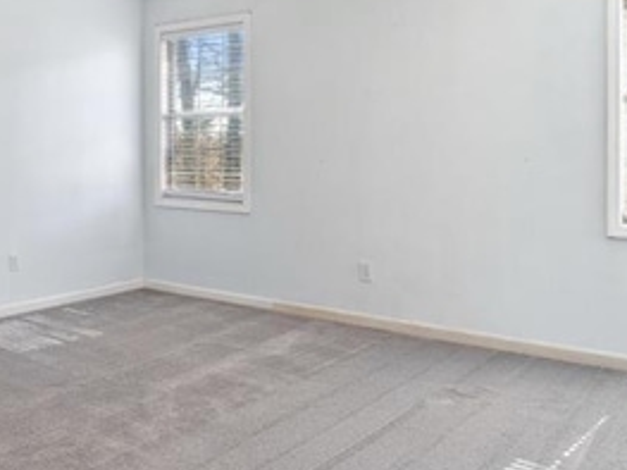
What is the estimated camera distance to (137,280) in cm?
621

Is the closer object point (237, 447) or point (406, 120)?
point (237, 447)

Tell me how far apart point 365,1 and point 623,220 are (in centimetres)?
214

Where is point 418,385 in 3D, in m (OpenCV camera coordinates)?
(0.51, 0.76, 3.93)

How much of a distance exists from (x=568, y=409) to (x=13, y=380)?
2.78 m

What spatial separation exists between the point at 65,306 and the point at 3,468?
9.14ft

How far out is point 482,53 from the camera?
4.57 m

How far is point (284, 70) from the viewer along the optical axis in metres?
5.35

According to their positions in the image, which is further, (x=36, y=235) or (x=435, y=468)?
(x=36, y=235)

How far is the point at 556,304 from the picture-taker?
14.8 ft

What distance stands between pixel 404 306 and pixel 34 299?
2737 mm

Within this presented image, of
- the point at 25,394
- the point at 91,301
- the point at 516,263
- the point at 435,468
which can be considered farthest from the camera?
the point at 91,301

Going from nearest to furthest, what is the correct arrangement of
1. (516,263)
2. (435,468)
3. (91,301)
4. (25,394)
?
(435,468) → (25,394) → (516,263) → (91,301)

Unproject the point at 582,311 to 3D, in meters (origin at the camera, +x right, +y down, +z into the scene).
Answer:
(1.51, 0.41, 4.46)

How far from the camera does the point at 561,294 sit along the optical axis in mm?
4506

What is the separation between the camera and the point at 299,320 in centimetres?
526

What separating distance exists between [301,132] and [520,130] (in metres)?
1.57

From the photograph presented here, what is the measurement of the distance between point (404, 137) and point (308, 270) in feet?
4.05

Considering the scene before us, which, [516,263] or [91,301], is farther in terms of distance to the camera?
[91,301]

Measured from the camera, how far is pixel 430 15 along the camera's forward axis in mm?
4718

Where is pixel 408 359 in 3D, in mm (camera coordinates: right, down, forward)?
(523, 703, 4401)

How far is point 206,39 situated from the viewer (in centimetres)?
579

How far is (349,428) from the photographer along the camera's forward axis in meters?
3.31
